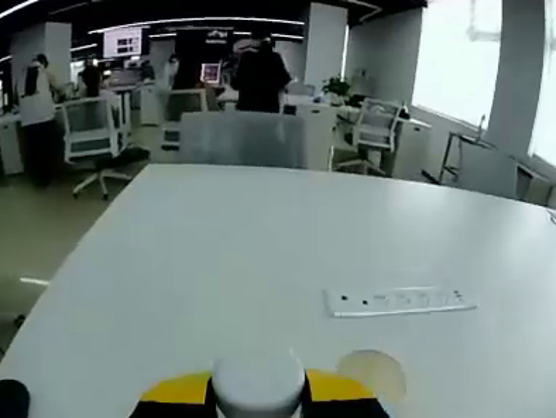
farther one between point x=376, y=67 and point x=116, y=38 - Point x=376, y=67
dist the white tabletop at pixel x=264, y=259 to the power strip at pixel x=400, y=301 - 0.8 ft
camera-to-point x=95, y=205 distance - 7.4 ft
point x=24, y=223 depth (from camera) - 6.2 ft
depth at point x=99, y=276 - 1.3 ft
